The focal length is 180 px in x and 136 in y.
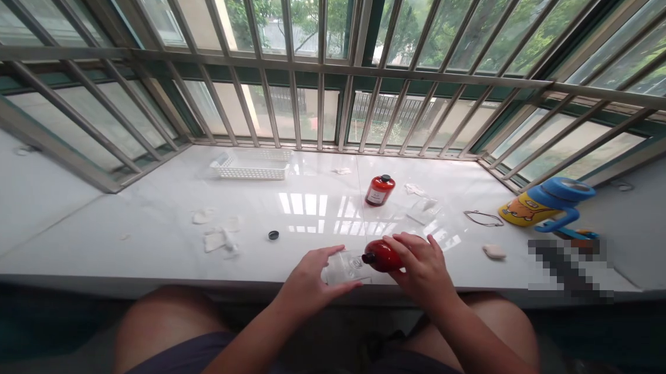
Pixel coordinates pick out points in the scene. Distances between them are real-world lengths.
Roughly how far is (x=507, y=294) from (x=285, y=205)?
45.98 inches

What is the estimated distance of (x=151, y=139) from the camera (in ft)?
4.966

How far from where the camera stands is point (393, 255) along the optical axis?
33.6 centimetres

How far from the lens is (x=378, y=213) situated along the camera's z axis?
0.590 meters

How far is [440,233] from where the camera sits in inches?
48.35

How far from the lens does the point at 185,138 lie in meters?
0.831

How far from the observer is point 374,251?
0.348 m

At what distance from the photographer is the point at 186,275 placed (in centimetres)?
43.5

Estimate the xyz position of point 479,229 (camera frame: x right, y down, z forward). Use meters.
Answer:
(0.836, 0.316, 1.031)

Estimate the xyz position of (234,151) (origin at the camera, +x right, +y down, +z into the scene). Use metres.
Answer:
(-0.402, -0.191, 0.743)

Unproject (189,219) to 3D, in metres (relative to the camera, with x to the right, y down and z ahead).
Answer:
(-0.404, 0.119, 0.530)

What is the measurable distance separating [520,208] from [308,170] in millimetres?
837

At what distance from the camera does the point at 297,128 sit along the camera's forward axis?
2.476 feet

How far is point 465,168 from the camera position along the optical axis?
0.855m
